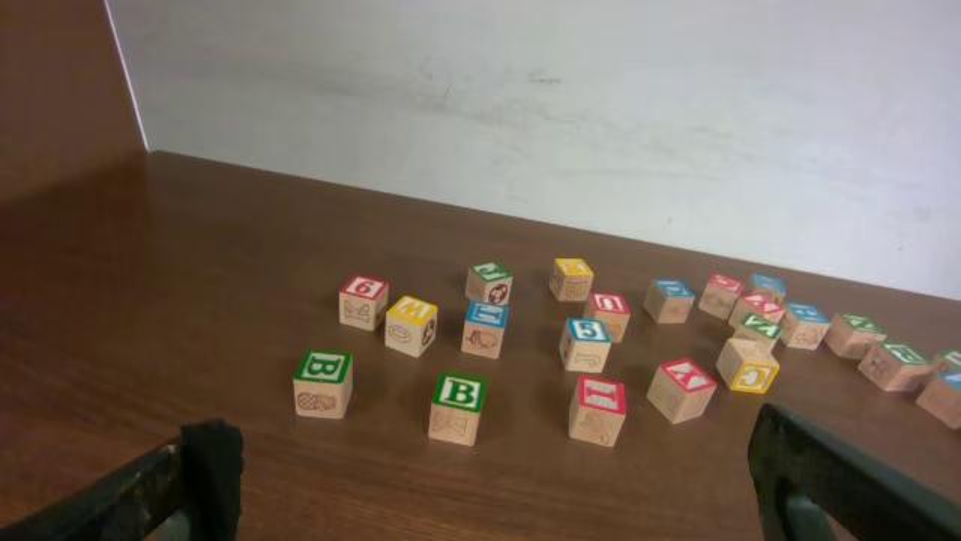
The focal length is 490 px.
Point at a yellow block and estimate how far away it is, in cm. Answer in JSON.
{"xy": [412, 310], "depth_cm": 37.2}
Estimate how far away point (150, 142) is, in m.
0.670
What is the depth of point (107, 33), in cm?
59.5
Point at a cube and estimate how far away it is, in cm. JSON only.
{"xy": [325, 370], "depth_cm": 30.4}
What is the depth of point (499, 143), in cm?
59.1
